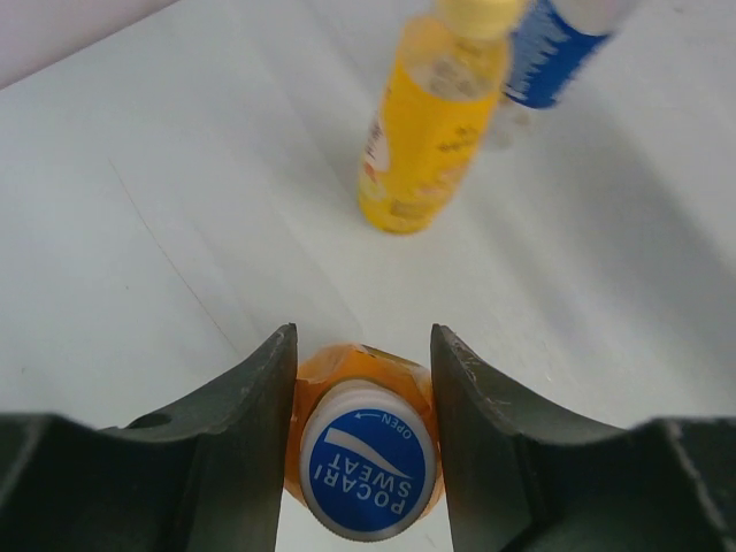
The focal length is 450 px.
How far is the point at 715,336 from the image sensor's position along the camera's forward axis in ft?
1.183

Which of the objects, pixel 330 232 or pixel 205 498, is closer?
pixel 205 498

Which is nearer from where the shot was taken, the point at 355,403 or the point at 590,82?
the point at 355,403

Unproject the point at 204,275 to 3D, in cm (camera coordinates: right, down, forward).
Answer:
(-12.5, -0.3, 33.5)

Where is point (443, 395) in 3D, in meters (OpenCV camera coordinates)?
(0.019, 0.030, 0.118)

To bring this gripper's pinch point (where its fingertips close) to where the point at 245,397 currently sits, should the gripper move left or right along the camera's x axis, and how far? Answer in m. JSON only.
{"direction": "left", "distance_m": 0.023}

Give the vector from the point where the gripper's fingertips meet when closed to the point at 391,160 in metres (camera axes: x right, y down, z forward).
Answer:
(0.012, -0.083, 0.095)

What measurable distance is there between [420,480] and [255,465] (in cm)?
3.6

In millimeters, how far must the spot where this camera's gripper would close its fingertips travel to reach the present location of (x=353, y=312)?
191

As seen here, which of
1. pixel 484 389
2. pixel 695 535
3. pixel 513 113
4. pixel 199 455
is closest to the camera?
pixel 695 535

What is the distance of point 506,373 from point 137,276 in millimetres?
286

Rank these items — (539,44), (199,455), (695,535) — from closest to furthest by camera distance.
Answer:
(695,535) → (199,455) → (539,44)

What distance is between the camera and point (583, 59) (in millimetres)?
260

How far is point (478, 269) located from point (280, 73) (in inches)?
8.96

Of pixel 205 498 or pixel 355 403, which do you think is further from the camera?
pixel 355 403

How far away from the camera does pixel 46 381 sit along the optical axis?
313 mm

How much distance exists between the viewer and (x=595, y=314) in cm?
35.5

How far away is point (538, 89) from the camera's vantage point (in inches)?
11.44

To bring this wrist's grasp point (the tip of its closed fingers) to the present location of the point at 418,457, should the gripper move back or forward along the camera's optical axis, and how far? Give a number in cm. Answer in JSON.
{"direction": "back", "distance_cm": 5.0}

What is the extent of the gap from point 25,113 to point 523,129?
0.389 meters

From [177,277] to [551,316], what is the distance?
0.288 meters

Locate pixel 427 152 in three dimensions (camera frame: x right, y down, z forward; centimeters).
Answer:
(2.7, -6.3, 22.3)

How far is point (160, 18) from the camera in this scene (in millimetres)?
365

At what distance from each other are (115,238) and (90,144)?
79 millimetres

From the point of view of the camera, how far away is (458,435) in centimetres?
10.1

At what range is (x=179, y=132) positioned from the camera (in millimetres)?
351

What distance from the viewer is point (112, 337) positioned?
0.322m
